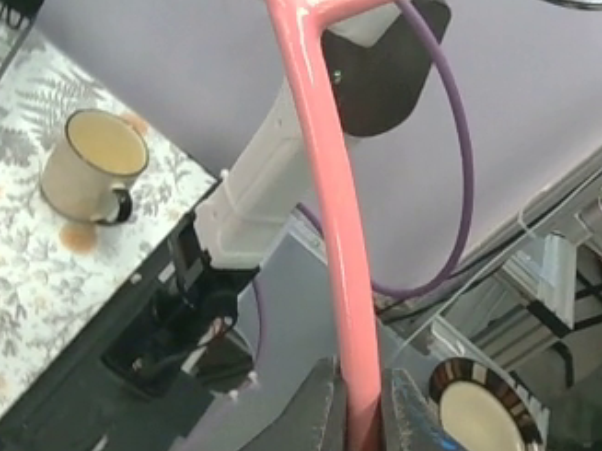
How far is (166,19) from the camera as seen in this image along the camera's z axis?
0.94 m

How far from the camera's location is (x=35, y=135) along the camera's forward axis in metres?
0.85

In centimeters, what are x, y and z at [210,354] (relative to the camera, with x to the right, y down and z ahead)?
(-9.5, 13.8, 77.6)

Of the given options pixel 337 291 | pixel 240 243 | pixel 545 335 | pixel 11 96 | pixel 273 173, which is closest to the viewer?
pixel 337 291

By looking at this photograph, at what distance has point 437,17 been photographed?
478 mm

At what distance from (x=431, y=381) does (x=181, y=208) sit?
1.357 feet

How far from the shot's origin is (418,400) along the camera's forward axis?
4.44 inches

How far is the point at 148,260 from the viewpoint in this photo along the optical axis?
82.6 centimetres

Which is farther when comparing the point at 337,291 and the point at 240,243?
the point at 240,243

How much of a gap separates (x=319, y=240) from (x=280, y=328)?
188 millimetres

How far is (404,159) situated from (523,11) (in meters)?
0.23

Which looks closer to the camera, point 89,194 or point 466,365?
point 89,194

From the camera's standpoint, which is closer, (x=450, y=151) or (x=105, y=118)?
(x=105, y=118)

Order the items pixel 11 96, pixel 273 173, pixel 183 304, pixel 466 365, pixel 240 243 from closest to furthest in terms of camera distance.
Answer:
1. pixel 273 173
2. pixel 240 243
3. pixel 183 304
4. pixel 11 96
5. pixel 466 365

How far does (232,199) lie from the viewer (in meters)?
0.63

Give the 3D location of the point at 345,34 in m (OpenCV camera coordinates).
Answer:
(0.030, -0.125, 0.486)

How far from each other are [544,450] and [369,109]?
66.9 cm

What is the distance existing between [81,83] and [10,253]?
0.30m

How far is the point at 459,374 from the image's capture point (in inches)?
39.76

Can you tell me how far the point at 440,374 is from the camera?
3.276 feet

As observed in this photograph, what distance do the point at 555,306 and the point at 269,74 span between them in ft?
2.18

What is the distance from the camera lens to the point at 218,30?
3.031 feet

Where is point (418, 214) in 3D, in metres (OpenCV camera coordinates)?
(0.157, -0.014, 0.953)
